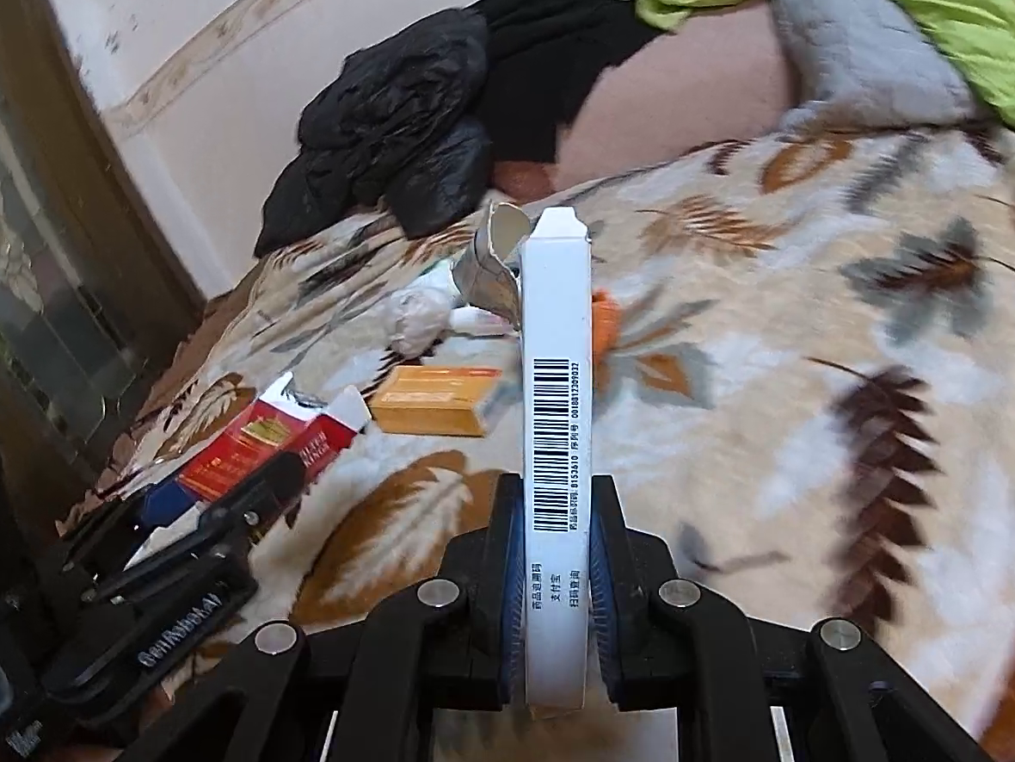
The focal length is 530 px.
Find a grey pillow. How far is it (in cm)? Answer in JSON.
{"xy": [870, 71], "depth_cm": 46.6}
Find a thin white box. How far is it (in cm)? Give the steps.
Position in the image: (555, 257)
Edge pixels: (525, 458), (589, 457)
Size in the image = √((589 - 525)² + (458 - 457)²) = 64 px
Real size ≈ 1.3 cm
Distance from the camera = focal length × real size / size in the image = 530 × 1.3 / 64 = 10.8 cm
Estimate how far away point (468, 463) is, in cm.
33.3
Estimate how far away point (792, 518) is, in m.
0.218
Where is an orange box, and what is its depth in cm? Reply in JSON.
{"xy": [421, 397], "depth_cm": 37.1}
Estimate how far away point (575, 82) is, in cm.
68.0
